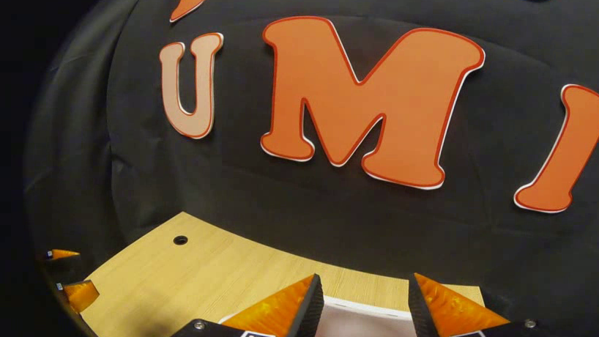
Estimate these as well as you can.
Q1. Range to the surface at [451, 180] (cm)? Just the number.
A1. 33.6

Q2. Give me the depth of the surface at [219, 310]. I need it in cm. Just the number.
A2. 47.4

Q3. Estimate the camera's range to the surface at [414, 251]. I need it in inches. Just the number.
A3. 17.6

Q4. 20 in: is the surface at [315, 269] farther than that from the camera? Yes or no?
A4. Yes.

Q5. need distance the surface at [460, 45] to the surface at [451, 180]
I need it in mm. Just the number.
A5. 257

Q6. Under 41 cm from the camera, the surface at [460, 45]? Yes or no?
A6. Yes.

